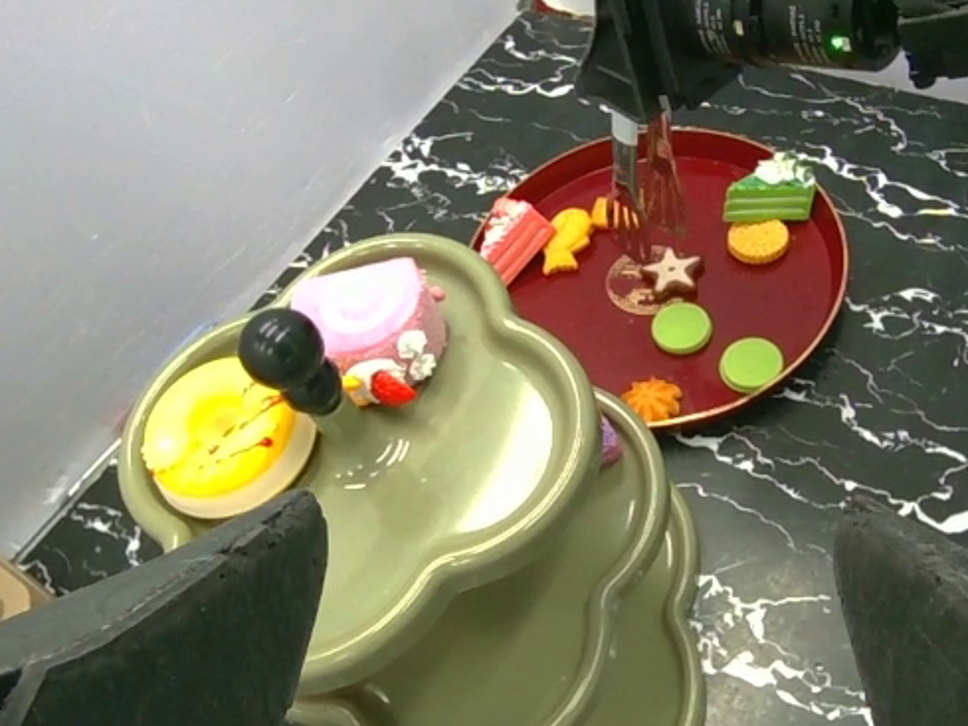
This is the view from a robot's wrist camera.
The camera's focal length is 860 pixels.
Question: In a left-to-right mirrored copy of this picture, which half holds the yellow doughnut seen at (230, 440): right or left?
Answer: right

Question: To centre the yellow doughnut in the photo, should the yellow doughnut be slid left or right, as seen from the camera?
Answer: right

